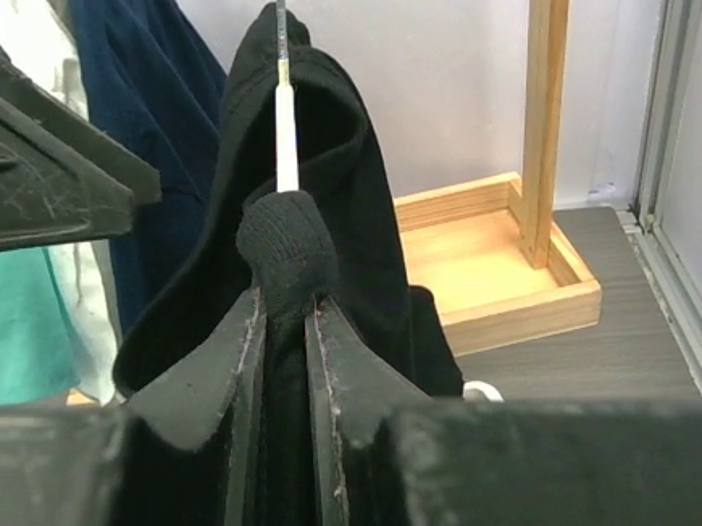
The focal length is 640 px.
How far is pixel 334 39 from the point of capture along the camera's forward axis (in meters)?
0.748

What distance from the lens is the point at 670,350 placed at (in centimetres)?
66.6

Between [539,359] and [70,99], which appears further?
[539,359]

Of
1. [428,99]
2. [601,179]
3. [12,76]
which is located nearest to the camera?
[12,76]

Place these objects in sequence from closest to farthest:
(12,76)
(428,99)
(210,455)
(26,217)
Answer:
1. (210,455)
2. (26,217)
3. (12,76)
4. (428,99)

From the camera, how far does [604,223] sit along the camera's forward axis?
82.8 centimetres

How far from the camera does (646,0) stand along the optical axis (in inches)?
28.26

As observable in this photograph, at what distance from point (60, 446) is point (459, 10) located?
765 millimetres

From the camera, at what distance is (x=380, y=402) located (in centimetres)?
8.3

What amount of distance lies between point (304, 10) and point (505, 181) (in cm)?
33.9

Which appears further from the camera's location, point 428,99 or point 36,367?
point 428,99

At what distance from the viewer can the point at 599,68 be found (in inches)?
30.44

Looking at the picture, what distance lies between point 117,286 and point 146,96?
5.07 inches

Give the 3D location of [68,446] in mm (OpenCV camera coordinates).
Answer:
(-15, 10, 33)

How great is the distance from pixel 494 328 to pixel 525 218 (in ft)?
0.505

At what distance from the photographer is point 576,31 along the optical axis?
74.3 cm

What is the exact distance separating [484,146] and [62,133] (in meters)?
0.675

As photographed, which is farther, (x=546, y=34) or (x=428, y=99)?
(x=428, y=99)

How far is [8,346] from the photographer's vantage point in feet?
1.146

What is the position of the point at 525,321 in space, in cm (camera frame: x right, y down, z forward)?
(18.0, 6.1, 68.3)

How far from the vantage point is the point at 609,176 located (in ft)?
2.856

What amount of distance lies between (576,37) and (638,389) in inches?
15.72

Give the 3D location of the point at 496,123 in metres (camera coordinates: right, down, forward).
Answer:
(0.184, -0.178, 0.817)
